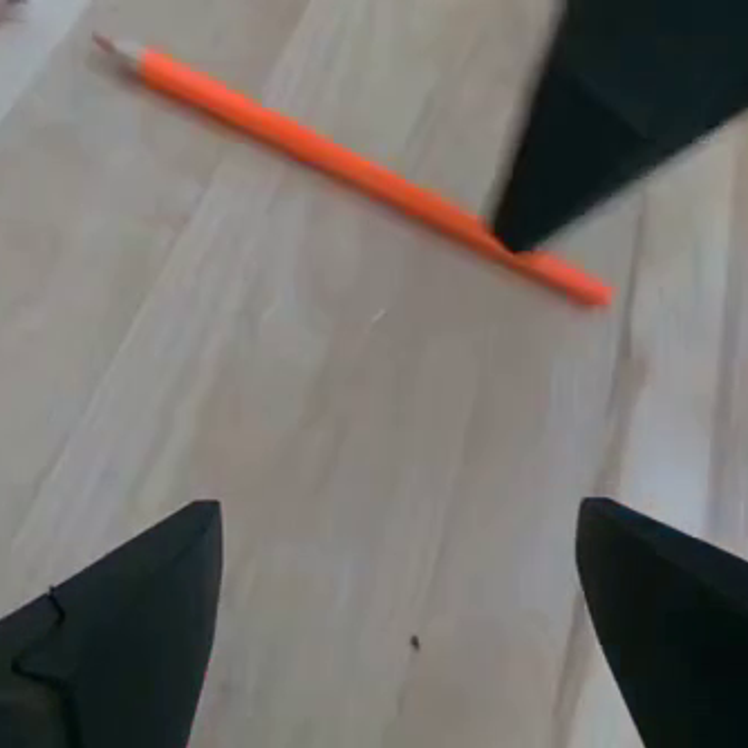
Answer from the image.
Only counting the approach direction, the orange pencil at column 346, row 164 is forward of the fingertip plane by 12.2 cm.
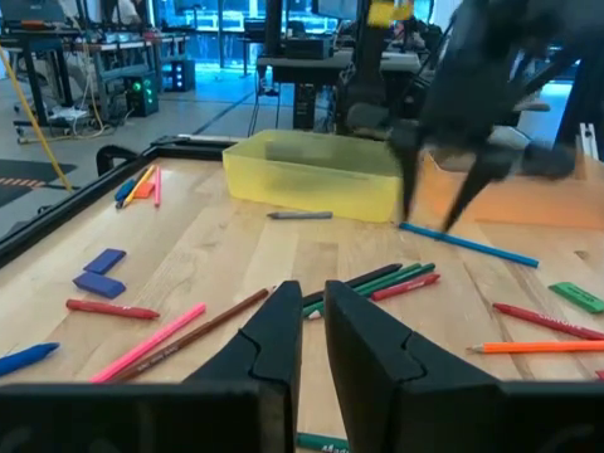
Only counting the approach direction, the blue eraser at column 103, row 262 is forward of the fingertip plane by 29.5 cm.
